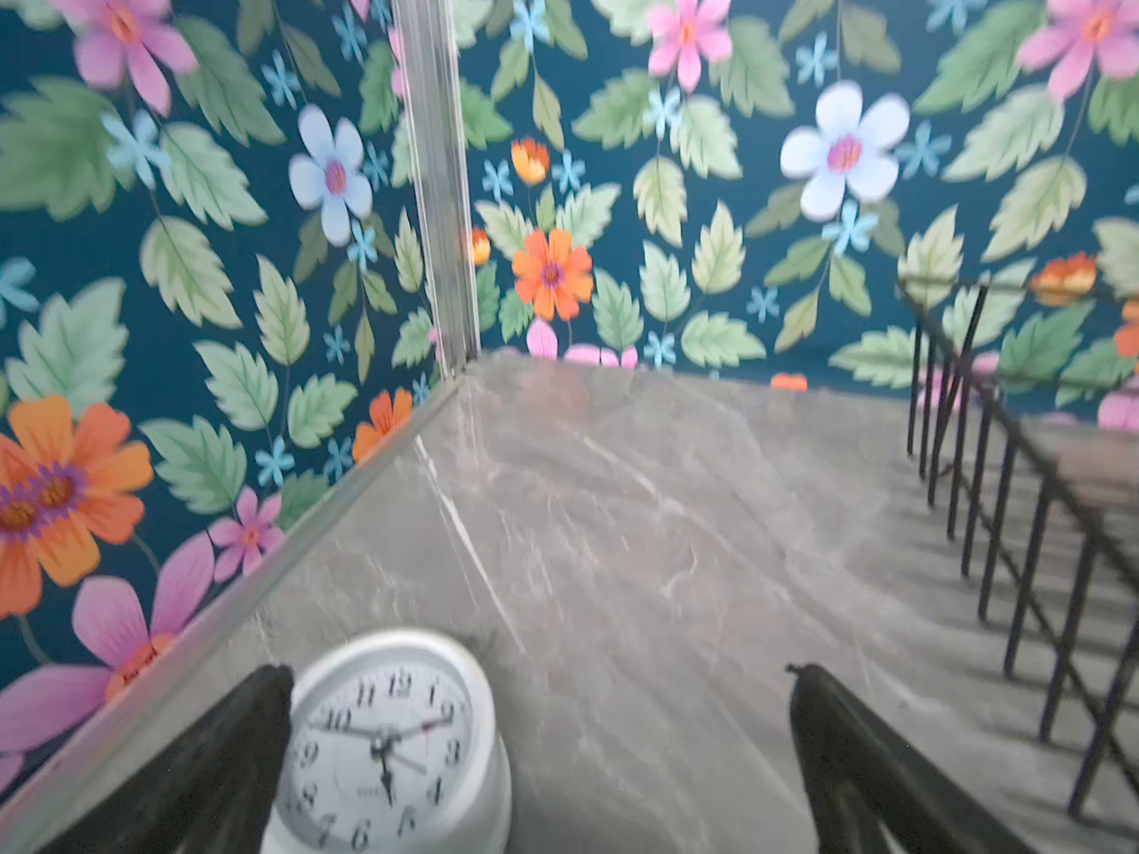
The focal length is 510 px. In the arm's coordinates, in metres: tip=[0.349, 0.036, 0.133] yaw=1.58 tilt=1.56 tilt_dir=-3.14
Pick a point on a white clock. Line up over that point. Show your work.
White clock: at (395, 740)
Spot straight below the gripper: below the image
Offset right in the image ≈ -0.050 m
Offset up in the image ≈ 0.045 m
Image right, in the arm's axes = (cos(yaw), sin(yaw)) = (cos(1.58), sin(1.58)) = (-0.009, 1.000)
Image up, in the arm's axes = (-sin(yaw), cos(yaw)) = (-1.000, -0.009)
Move = offset right × image right + offset up × image up = -0.050 × (-0.009, 1.000) + 0.045 × (-1.000, -0.009) = (-0.045, -0.050) m
New position = tip + move = (0.349, 0.036) + (-0.045, -0.050) = (0.304, -0.014) m
Length of the move = √((-0.045)² + (-0.050)²) = 0.067 m
Already lined up (within 0.02 m)? 0.067 ≥ 0.02, so no
